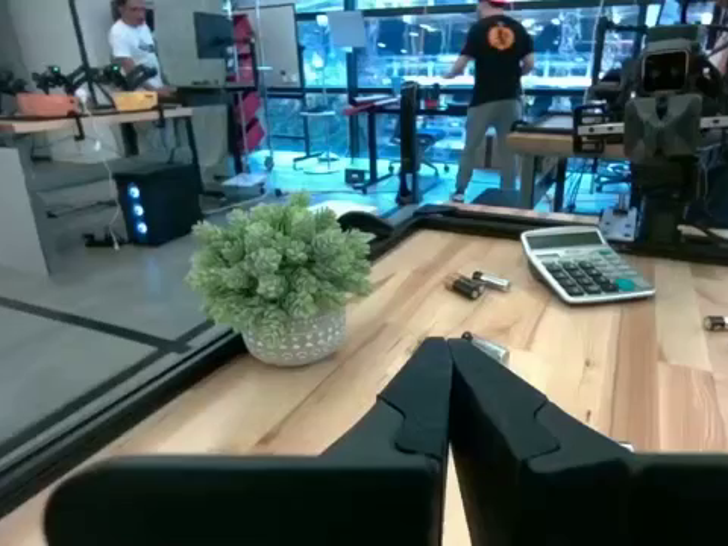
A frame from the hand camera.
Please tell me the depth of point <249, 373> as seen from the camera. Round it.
18 in
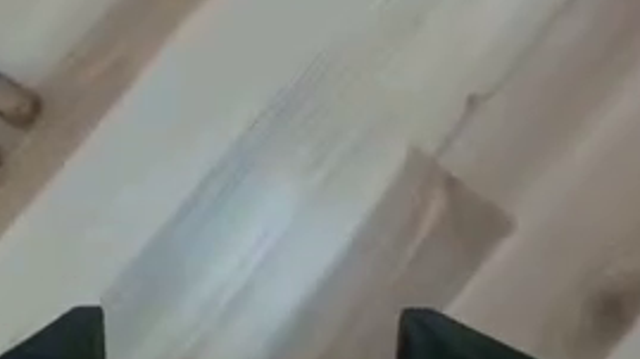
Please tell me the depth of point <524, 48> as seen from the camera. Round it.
11 in
